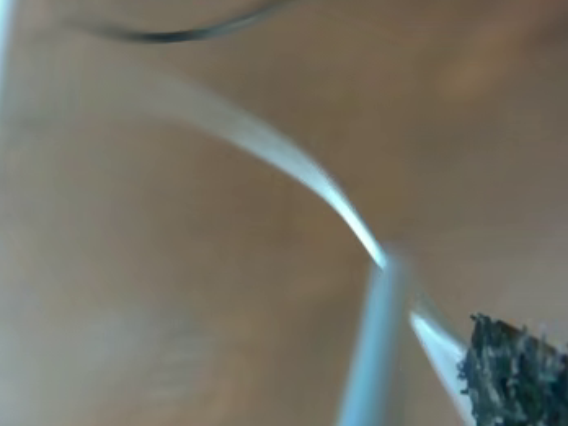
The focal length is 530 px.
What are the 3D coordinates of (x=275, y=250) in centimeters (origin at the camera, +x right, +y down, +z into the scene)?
(-0.6, 2.1, 30.0)

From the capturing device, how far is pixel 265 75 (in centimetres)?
27.9

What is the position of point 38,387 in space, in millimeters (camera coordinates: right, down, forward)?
(-256, 184, 524)

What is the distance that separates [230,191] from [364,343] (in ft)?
0.359

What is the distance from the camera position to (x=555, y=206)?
21.8 centimetres

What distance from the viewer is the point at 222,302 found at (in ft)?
1.093

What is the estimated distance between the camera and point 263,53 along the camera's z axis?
27.6cm

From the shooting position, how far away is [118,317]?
406mm

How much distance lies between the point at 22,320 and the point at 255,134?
14.65 inches

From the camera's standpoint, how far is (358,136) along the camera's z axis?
0.256m

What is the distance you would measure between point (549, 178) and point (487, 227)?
0.098 feet

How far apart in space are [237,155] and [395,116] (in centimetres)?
9.4

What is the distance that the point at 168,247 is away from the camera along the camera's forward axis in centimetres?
35.2

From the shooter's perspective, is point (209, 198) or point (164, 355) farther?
point (164, 355)

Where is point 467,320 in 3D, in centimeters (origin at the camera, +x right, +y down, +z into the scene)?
(7.7, 4.6, 24.7)

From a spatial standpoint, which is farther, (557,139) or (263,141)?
(263,141)

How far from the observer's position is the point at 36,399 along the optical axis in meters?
0.529

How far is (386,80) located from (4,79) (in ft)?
1.175

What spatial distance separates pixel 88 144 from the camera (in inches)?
15.02

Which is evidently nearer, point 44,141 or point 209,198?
point 209,198

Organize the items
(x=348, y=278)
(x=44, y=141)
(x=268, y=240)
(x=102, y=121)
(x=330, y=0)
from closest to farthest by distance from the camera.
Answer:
1. (x=330, y=0)
2. (x=348, y=278)
3. (x=268, y=240)
4. (x=102, y=121)
5. (x=44, y=141)

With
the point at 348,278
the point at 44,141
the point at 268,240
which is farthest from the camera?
the point at 44,141

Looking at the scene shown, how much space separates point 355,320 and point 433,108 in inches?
4.39
